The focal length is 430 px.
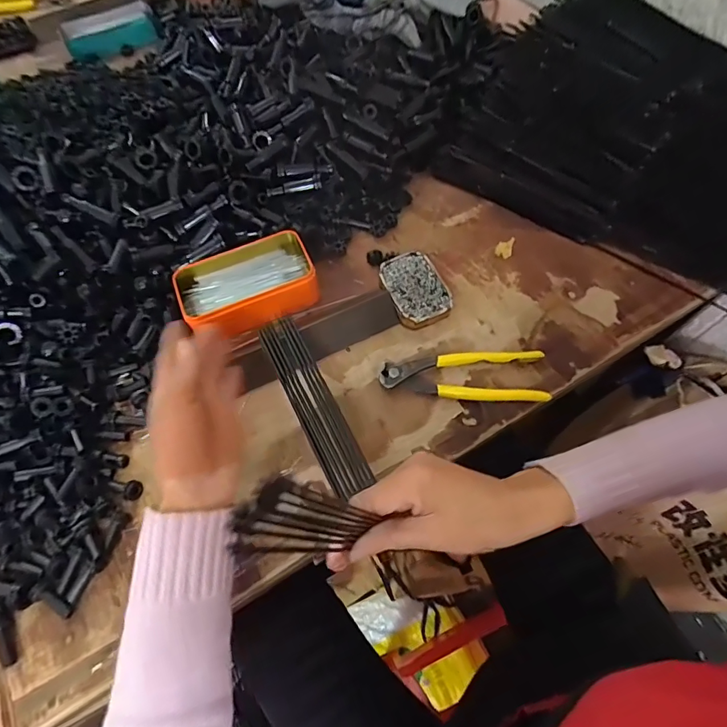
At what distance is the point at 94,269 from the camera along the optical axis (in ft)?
1.53

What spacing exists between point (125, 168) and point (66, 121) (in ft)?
0.53

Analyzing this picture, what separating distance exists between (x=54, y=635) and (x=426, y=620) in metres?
0.81

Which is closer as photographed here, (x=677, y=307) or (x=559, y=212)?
(x=677, y=307)

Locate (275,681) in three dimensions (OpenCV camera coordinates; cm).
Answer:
(-8.4, 30.3, 41.5)

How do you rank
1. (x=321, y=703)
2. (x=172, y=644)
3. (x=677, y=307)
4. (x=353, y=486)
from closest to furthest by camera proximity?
(x=172, y=644) → (x=353, y=486) → (x=321, y=703) → (x=677, y=307)

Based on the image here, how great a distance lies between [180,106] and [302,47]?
19.3 centimetres

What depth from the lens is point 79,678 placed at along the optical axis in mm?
346

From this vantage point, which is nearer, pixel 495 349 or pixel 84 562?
pixel 84 562

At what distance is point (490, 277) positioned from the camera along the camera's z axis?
497mm

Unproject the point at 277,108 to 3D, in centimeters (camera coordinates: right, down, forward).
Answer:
(-10.4, -31.1, 52.9)

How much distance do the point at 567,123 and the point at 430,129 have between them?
0.532ft

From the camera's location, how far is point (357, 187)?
0.54 metres

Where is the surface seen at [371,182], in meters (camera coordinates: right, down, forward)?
(0.010, -0.222, 0.533)

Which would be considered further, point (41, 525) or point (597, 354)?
point (597, 354)

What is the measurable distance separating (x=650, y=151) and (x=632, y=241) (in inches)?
3.83

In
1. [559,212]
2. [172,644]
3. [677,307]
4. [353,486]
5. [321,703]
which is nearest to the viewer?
[172,644]

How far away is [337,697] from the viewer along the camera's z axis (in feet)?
1.38

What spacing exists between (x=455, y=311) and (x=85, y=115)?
0.56 m

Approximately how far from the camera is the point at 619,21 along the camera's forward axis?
0.51m

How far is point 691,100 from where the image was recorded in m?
0.48

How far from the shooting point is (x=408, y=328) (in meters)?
0.47

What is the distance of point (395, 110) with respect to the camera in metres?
0.56
